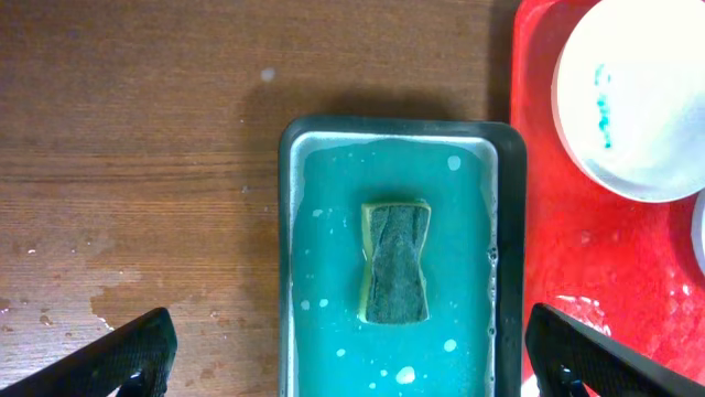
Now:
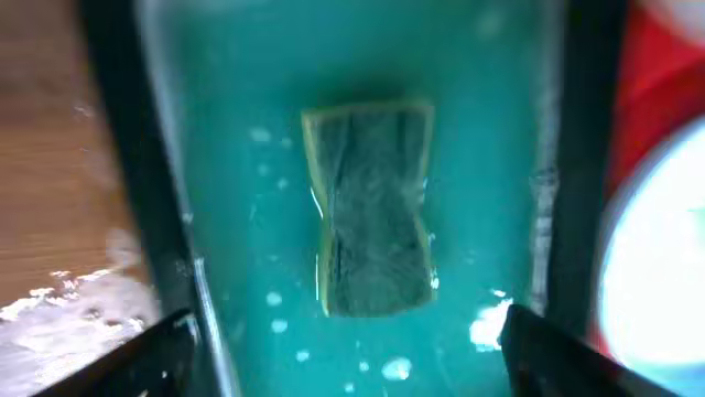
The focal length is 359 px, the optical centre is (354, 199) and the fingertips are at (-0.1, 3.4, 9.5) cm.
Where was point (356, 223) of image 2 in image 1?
[387, 265]
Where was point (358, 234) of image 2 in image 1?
[388, 271]
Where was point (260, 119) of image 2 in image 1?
[337, 205]
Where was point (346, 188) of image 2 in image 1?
[384, 245]
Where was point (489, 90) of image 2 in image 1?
[464, 201]
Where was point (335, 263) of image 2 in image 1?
[373, 288]
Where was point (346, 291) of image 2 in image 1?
[377, 306]
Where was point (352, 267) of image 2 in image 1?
[382, 292]
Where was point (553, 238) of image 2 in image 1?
[497, 290]
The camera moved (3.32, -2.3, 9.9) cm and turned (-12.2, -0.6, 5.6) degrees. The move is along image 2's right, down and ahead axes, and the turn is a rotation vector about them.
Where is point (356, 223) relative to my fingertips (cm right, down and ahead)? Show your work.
In image 1: (387, 265)
Lens distortion: small
Corrected for the turn = (387, 265) rotated by (12.2, 0.6, -5.6) degrees = (393, 184)
Disparity in y = 184 - 223 = -39 px
Pixels from centre = 184 - 199 = -15 px
Depth = (focal length · move down - pixels from centre · move ahead) / disparity = (359 · (-2.3) - (-15) · 9.9) / (-39) = (-825.7 - (-148.5)) / (-39) = -677.2 / (-39) = 17.4 cm
Right of the camera = (x - centre x) · depth / focal length = (356 - 354) · 17.4 / 359 = 0.1 cm
Down from the camera = (y - centre y) · depth / focal length = (223 - 199) · 17.4 / 359 = 1.2 cm
From the fingertips = (right, down, depth) - fingertips = (0.1, 1.2, 17.4) - (-0.1, 3.4, 9.5) = (0.2, -2.2, 7.9) cm
Between the fingers? no
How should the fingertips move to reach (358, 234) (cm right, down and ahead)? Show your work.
In image 1: (388, 271)
Lens distortion: small
Corrected for the turn = (388, 271) rotated by (12.2, 0.6, -5.6) degrees = (394, 190)
Disparity in y = 190 - 234 = -44 px
Pixels from centre = 190 - 199 = -9 px
Depth = (focal length · move down - pixels from centre · move ahead) / disparity = (359 · (-2.3) - (-9) · 9.9) / (-44) = (-825.7 - (-89.1)) / (-44) = -736.6 / (-44) = 16.7 cm
Right of the camera = (x - centre x) · depth / focal length = (358 - 354) · 16.7 / 359 = 0.2 cm
Down from the camera = (y - centre y) · depth / focal length = (234 - 199) · 16.7 / 359 = 1.6 cm
From the fingertips = (right, down, depth) - fingertips = (0.2, 1.6, 16.7) - (-0.1, 3.4, 9.5) = (0.3, -1.8, 7.2) cm
Between the fingers? no
